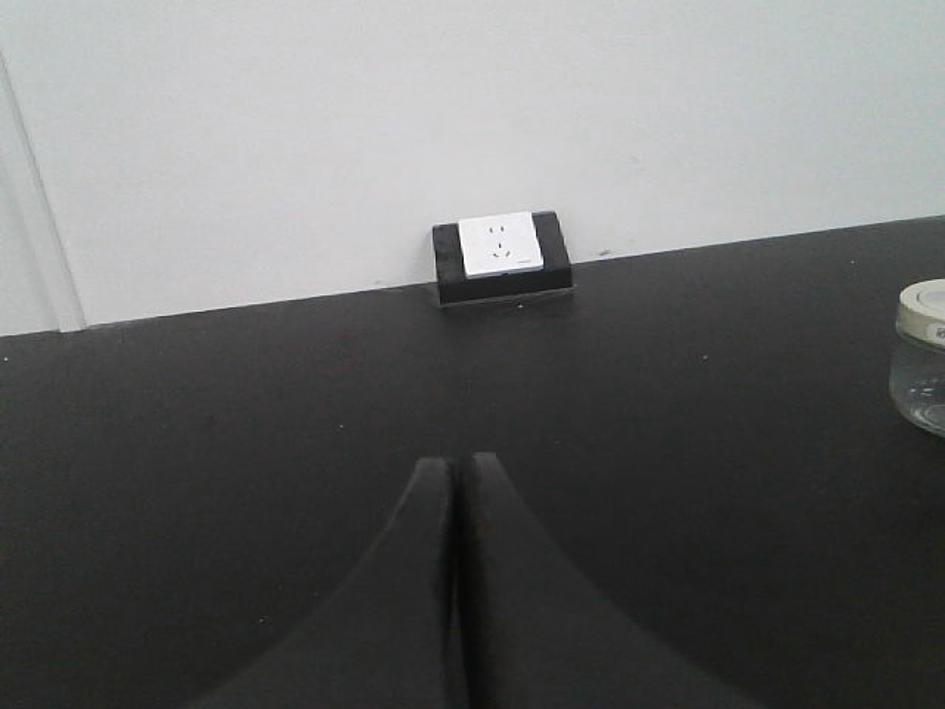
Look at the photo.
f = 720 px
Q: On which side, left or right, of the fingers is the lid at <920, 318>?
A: Right
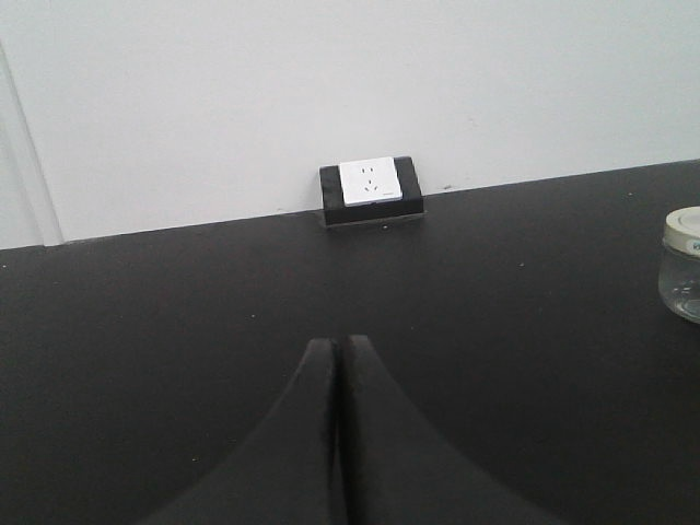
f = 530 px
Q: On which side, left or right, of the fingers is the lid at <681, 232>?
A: Right
